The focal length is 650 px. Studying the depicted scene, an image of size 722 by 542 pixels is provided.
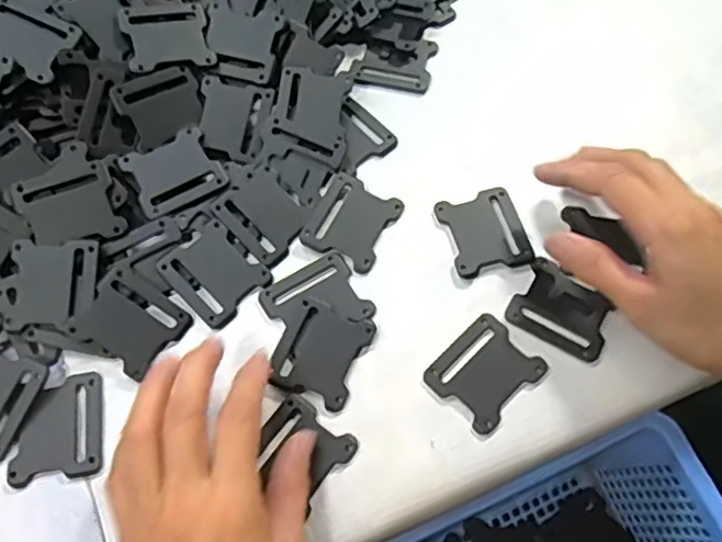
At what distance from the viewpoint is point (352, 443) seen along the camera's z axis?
1.041 feet

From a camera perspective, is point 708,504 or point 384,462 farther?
point 708,504

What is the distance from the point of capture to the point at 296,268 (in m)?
0.36

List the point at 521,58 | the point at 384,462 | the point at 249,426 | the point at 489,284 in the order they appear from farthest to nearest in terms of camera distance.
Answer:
the point at 521,58 → the point at 489,284 → the point at 384,462 → the point at 249,426

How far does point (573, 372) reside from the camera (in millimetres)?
333

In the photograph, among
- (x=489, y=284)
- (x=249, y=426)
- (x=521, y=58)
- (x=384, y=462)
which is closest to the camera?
(x=249, y=426)

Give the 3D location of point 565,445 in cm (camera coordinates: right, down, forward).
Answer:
(10.1, 8.6, 32.1)

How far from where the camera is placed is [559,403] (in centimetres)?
32.6

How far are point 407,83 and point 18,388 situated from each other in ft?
0.92

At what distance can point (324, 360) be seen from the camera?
0.33 meters

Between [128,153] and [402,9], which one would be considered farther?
[402,9]

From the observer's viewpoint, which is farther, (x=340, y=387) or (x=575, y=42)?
(x=575, y=42)

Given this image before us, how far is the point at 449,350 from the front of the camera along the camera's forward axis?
33.7 cm

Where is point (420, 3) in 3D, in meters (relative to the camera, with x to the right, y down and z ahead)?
(0.040, -0.178, 0.432)

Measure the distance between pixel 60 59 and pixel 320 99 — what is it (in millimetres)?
148

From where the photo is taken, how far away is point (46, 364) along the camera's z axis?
32.4cm

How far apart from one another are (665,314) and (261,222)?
211mm

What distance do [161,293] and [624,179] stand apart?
0.790 feet

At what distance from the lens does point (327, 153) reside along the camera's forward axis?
1.247 feet

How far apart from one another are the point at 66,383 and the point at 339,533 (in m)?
0.16

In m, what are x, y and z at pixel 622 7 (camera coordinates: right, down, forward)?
(0.177, -0.179, 0.440)

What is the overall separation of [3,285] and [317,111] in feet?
0.65

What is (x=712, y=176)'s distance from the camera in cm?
39.1
